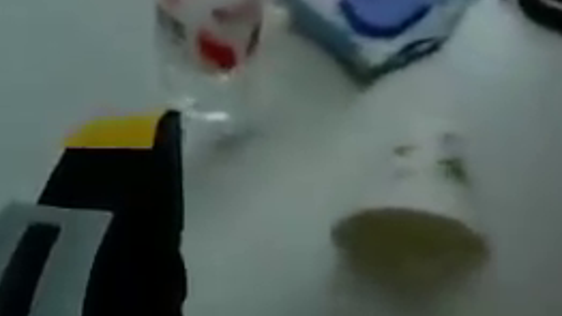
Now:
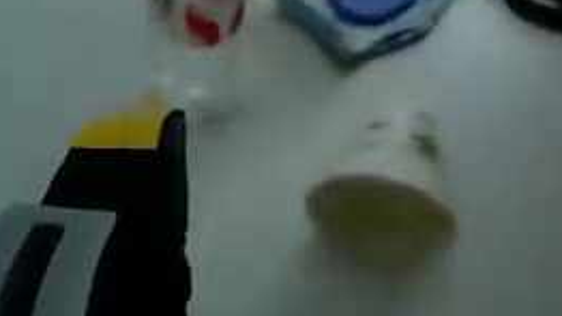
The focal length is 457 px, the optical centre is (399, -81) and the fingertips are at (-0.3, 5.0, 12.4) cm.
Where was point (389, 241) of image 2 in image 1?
[419, 267]
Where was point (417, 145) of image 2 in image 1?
[445, 169]
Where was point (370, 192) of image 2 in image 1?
[401, 223]
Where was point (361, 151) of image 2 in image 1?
[391, 181]
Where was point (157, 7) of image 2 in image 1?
[168, 30]
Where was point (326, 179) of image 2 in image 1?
[355, 212]
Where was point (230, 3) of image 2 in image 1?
[246, 25]
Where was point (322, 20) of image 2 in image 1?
[337, 32]
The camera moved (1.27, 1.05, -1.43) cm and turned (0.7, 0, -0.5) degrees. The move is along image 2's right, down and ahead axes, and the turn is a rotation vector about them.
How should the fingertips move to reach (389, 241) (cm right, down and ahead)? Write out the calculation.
Same point in image 1: (419, 267)
Lens distortion: too large to triangulate
Estimated depth ≈ 19.8 cm
Right of the camera ≈ -0.6 cm
Down from the camera ≈ 17.0 cm
From the fingertips = (right, down, depth) - fingertips = (-0.6, 17.0, 19.8) - (-0.3, 5.0, 12.4) = (-0.3, 12.0, 7.4) cm
Between the fingers? no
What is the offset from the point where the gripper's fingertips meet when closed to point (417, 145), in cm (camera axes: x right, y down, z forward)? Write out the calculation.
Same point in image 1: (445, 169)
Lens distortion: too large to triangulate
Estimated depth ≈ 21.1 cm
Right of the camera ≈ 0.9 cm
Down from the camera ≈ 11.4 cm
From the fingertips = (right, down, depth) - fingertips = (0.9, 11.4, 21.1) - (-0.3, 5.0, 12.4) = (1.2, 6.4, 8.7) cm
Between the fingers? no
